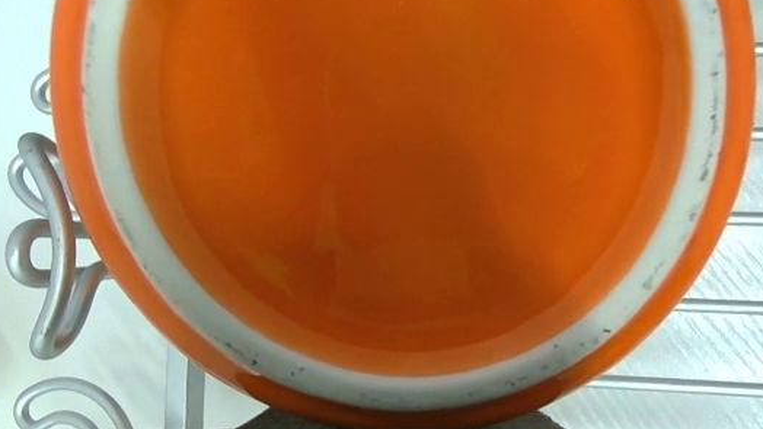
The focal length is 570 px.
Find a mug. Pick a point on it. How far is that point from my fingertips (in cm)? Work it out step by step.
Where the fingertips would meet: pixel (409, 328), depth ≈ 14.9 cm
Mug: pixel (405, 154), depth ≈ 9.1 cm
Forward = object depth - fingertip depth = 9.1 - 14.9 = -5.8 cm
Right of the fingertips ≈ 0.1 cm
Down from the fingertips ≈ -3.5 cm
Distance = √(forward² + right² + down²) = √((-5.8)² + 0.1² + (-3.5)²) = 6.8 cm
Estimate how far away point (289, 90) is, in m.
0.091
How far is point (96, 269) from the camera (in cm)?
12.1
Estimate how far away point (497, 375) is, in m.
0.082
